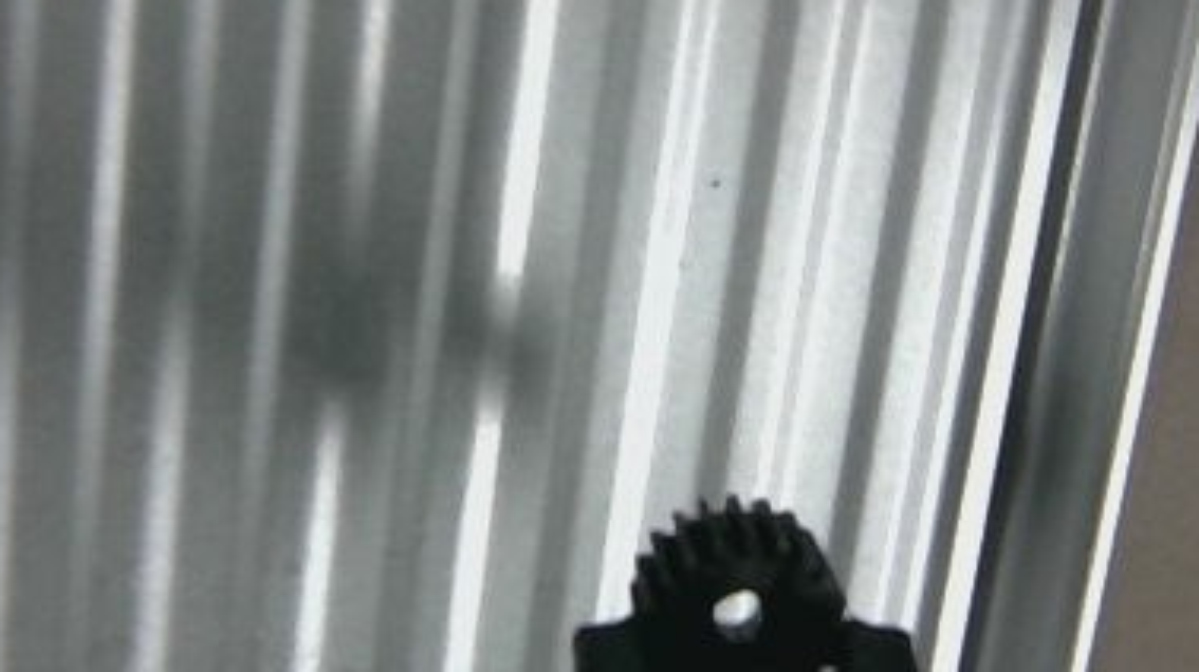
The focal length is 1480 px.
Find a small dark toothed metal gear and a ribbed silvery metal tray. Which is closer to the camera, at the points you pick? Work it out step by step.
Small dark toothed metal gear: at (734, 594), depth ~ 15.6 cm
Ribbed silvery metal tray: at (312, 103), depth ~ 18.2 cm
Comparison: 15.6 < 18.2
Answer: small dark toothed metal gear
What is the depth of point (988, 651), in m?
0.213
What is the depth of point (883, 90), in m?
0.195
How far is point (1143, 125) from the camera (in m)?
0.196
